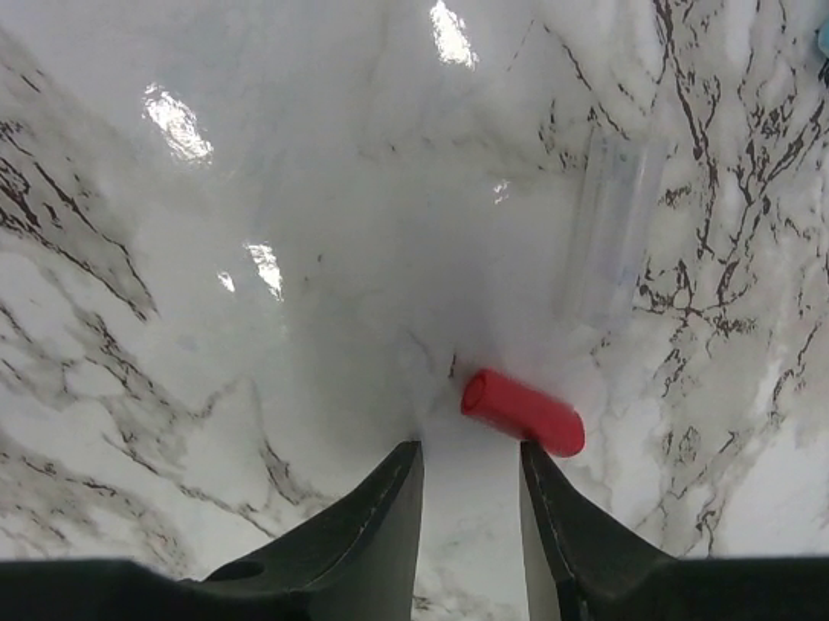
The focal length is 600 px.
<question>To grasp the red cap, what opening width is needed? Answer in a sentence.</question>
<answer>In reality, the red cap is 1.3 cm wide.</answer>
